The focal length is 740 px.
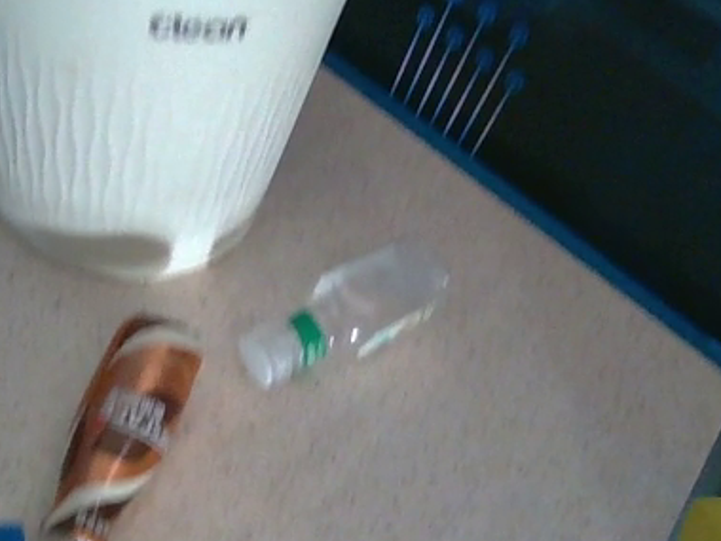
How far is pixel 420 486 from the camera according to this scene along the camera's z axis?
0.502 metres

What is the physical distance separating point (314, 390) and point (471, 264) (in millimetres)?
205

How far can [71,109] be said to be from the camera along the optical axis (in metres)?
0.399

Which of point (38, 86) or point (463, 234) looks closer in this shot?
point (38, 86)

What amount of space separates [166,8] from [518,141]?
1.503ft

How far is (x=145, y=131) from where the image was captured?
41.2 cm

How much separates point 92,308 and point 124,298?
0.024m

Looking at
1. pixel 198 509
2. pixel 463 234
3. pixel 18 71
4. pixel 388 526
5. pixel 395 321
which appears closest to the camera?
pixel 18 71

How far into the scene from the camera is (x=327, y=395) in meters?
0.525

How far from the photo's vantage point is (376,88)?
2.607ft

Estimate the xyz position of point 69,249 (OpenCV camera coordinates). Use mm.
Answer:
(-204, -15, 504)

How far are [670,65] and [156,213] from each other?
16.86 inches

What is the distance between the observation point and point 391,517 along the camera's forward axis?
482 millimetres

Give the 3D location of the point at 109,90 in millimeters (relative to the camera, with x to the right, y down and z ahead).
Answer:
(-135, -96, 386)

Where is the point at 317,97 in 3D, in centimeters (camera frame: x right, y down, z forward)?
(-4.4, -17.4, 74.2)

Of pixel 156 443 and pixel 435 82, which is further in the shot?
pixel 435 82

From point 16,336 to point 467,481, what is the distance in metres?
0.321

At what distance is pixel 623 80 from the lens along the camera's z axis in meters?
0.641

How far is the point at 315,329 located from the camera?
500 mm

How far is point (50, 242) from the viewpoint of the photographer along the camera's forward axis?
1.649 feet

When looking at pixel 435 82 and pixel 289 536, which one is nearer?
pixel 289 536

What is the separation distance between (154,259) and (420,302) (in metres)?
0.194

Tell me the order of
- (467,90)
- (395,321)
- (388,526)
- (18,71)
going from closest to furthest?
(18,71)
(388,526)
(395,321)
(467,90)
